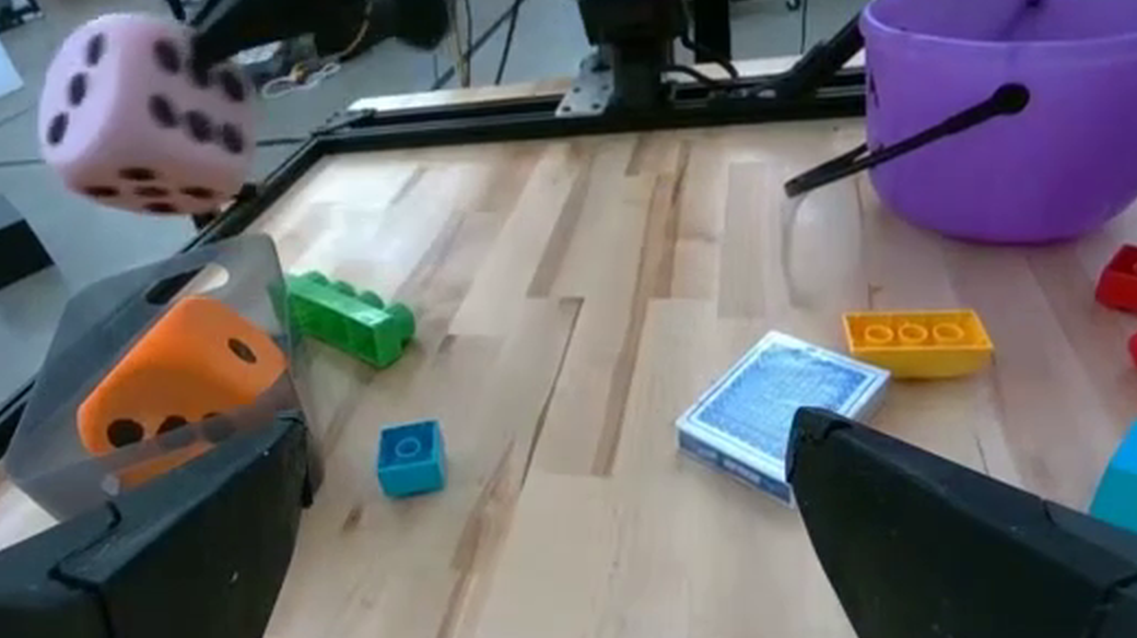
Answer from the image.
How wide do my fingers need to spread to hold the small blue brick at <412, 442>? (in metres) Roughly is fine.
I'd put it at 0.04 metres.

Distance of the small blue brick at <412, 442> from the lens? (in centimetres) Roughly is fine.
37 centimetres from the camera.

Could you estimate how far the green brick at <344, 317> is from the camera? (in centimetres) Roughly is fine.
The green brick at <344, 317> sits about 47 centimetres away.

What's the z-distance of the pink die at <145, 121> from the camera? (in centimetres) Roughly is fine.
I'd say 33 centimetres.

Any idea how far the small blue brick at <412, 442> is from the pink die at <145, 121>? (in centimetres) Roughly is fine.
I'd say 20 centimetres.

